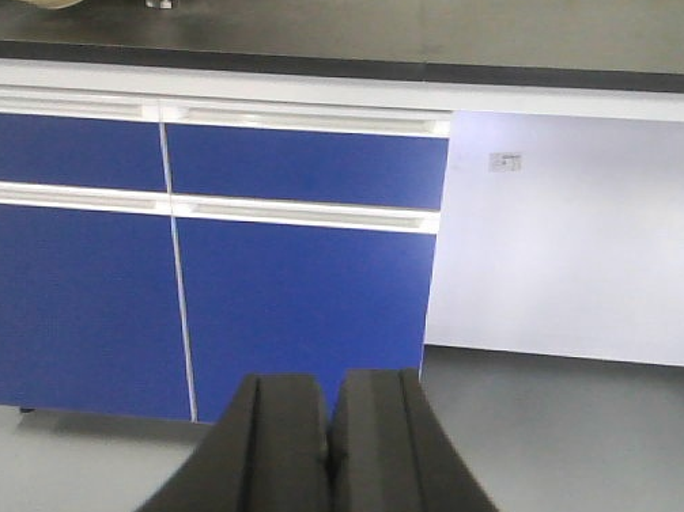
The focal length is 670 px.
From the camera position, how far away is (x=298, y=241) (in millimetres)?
966

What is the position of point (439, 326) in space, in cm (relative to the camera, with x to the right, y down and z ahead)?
(21.1, 15.2, 144.0)

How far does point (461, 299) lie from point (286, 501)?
1344 mm

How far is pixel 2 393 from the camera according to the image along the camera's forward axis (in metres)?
1.189

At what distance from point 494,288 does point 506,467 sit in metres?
0.357

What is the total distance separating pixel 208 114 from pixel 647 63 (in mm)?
556

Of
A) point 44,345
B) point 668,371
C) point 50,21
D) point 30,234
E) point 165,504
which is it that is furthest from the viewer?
point 668,371

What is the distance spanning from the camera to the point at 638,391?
4.535 ft

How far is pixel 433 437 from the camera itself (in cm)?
9.3

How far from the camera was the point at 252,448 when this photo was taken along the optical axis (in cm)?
9.1

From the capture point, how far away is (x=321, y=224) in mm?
950

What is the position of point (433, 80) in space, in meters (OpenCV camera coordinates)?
(0.111, -0.214, 0.816)

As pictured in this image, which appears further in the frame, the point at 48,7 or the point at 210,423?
the point at 210,423

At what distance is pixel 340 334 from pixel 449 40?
0.462m

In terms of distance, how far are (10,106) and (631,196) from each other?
1.047 m

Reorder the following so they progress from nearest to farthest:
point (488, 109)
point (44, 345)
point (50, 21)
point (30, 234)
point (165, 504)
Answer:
point (165, 504) < point (488, 109) < point (50, 21) < point (30, 234) < point (44, 345)

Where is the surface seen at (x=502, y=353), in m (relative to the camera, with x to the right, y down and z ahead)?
(0.351, 0.214, 1.469)

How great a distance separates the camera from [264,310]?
1035 mm

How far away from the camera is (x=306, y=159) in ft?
2.955

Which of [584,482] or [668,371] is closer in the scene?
[584,482]

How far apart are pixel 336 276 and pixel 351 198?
13.0 cm

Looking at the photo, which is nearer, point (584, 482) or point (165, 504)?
point (165, 504)

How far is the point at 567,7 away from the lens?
1.068 meters
